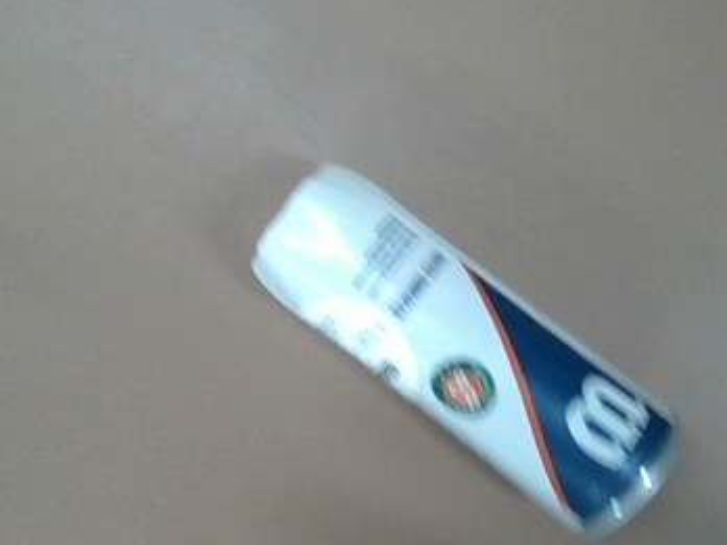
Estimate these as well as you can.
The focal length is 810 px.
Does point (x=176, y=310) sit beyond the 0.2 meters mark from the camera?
yes
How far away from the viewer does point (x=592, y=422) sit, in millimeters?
approximately 370 millimeters
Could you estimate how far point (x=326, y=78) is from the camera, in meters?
approximately 0.445 meters
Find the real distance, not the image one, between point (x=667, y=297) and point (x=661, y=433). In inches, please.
approximately 3.6 inches
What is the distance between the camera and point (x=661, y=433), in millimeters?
approximately 375 millimeters
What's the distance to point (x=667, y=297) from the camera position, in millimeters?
approximately 439 millimeters
